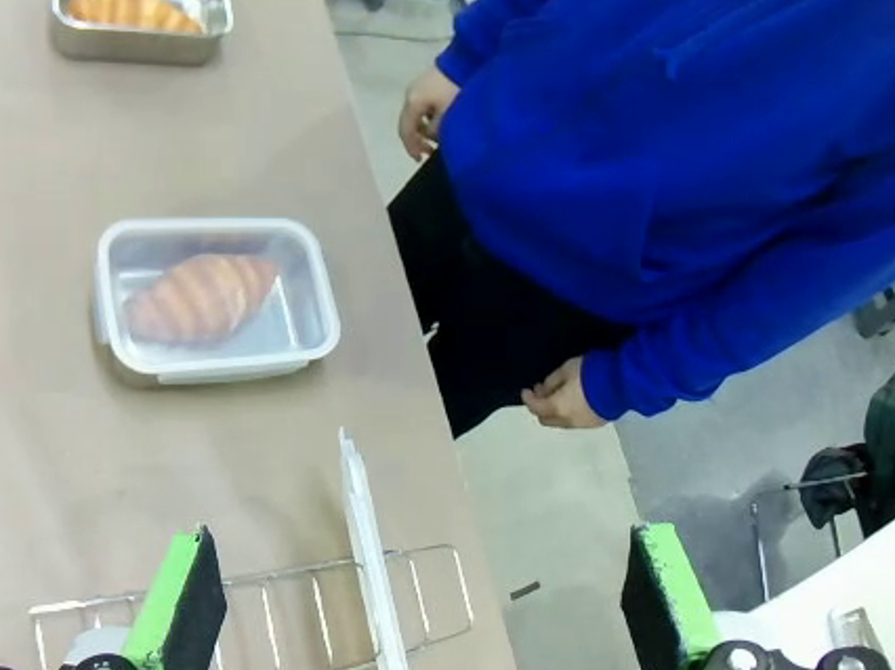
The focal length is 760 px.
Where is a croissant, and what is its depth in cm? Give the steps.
Pixel: (211, 292)
Opposite edges: (131, 299), (263, 299)
Apparent size = 263 - 131 = 132 px
Real size ≈ 11.3 cm
Distance = focal length · real size / apparent size = 760 · 11.3 / 132 = 65.1 cm
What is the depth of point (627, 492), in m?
1.899
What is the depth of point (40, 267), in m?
0.602
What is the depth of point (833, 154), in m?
0.485
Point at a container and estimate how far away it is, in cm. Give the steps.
Pixel: (295, 328)
Opposite edges: (92, 305), (332, 294)
Apparent size = √((332 - 92)² + (305 - 294)²) = 240 px
Real size ≈ 19.8 cm
Distance = focal length · real size / apparent size = 760 · 19.8 / 240 = 62.7 cm
